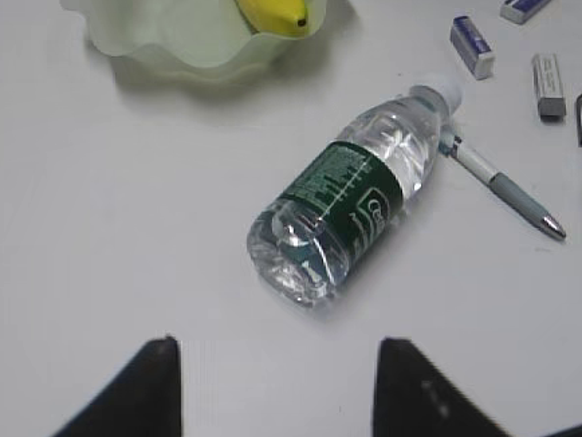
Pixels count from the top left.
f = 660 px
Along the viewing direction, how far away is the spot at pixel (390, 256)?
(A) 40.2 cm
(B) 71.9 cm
A
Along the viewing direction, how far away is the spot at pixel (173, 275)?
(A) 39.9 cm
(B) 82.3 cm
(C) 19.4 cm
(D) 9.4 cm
A
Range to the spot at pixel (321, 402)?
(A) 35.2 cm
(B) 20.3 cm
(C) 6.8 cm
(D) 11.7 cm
A
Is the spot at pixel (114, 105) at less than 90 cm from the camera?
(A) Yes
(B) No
A
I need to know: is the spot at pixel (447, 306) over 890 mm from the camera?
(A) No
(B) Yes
A
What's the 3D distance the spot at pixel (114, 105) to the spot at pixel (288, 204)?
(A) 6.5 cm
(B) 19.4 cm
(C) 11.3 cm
B
